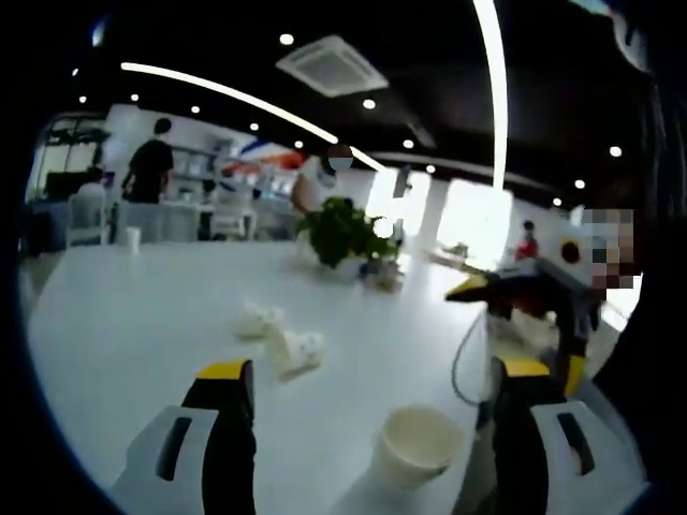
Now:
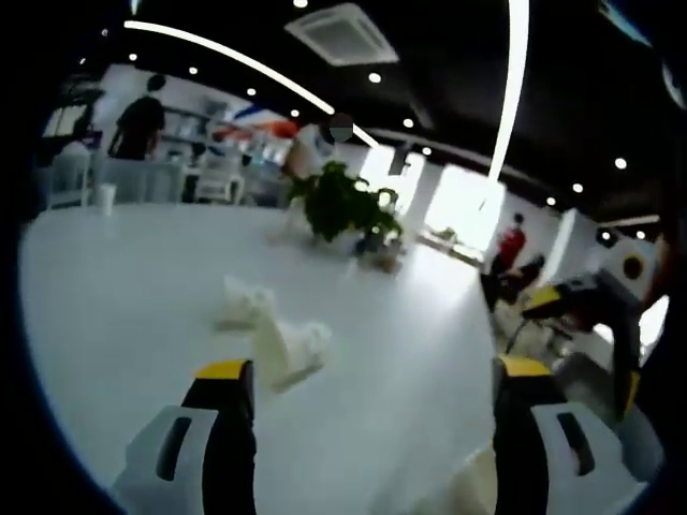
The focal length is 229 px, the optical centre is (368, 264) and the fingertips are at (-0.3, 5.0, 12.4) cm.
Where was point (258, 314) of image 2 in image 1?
[269, 330]
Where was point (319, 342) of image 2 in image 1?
[313, 345]
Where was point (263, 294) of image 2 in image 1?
[273, 312]
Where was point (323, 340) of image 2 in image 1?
[317, 343]
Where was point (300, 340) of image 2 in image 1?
[298, 344]
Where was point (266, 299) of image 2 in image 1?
[276, 316]
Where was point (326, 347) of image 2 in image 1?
[321, 348]
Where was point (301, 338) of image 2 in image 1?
[298, 342]
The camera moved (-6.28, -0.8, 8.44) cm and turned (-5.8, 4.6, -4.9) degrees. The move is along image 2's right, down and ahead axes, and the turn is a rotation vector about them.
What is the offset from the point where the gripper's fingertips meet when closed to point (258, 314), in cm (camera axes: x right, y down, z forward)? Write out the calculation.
In image 1: (269, 330)
Lens distortion: too large to triangulate
Estimated depth ~ 27.9 cm
Right of the camera ~ -14.9 cm
Down from the camera ~ 6.8 cm
Offset = (right, down, depth) - fingertips = (-14.9, 6.8, 27.9) - (-0.3, 5.0, 12.4) = (-14.6, 1.8, 15.5) cm
Would the fingertips close on that exact spot? no
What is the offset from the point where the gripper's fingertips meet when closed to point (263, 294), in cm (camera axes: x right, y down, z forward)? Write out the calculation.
In image 1: (273, 312)
Lens distortion: too large to triangulate
Estimated depth ~ 28.9 cm
Right of the camera ~ -14.4 cm
Down from the camera ~ 4.1 cm
Offset = (right, down, depth) - fingertips = (-14.4, 4.1, 28.9) - (-0.3, 5.0, 12.4) = (-14.1, -0.9, 16.5) cm
Would the fingertips close on that exact spot? no
